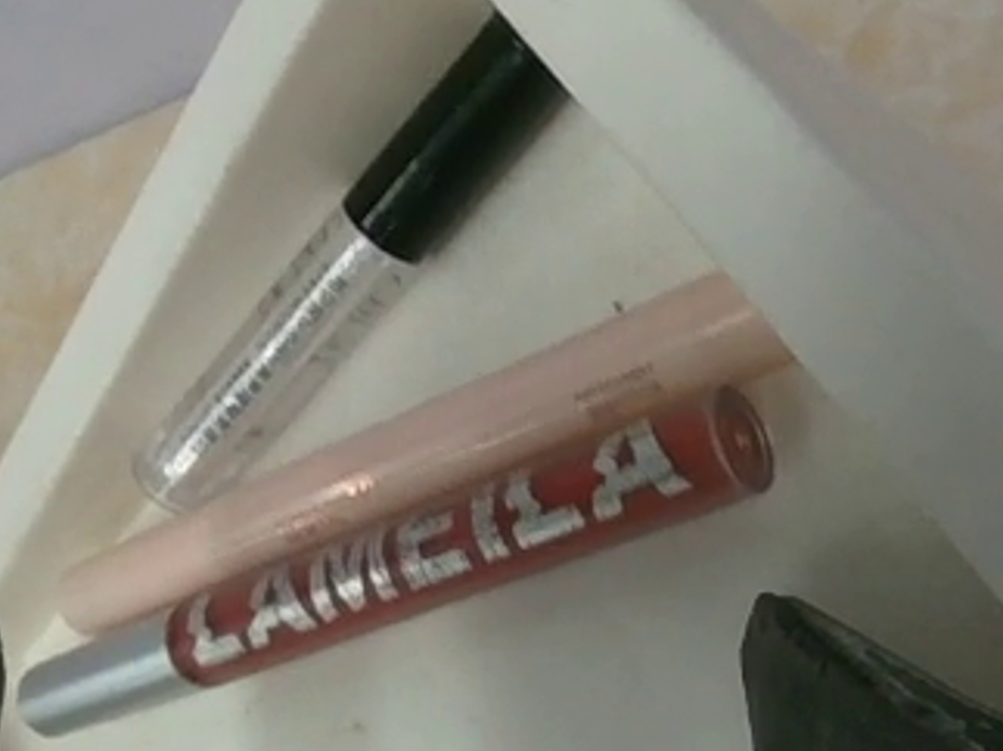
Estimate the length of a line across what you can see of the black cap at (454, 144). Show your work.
Actual size ≈ 1.4 cm
Edges: (413, 110), (492, 176)
Size in pixels = √((492 - 413)² + (176 - 110)²) = 103 px
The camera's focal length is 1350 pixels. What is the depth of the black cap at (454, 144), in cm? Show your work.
Depth = focal length × actual size / size in pixels = 1350 × 1.4 / 103 = 18.3 cm
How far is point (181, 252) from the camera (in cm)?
18.9
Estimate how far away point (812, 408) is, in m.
0.153
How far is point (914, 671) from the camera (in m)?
0.116
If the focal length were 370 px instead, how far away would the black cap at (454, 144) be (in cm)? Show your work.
Depth = focal length × actual size / size in pixels = 370 × 1.4 / 103 = 5.0 cm
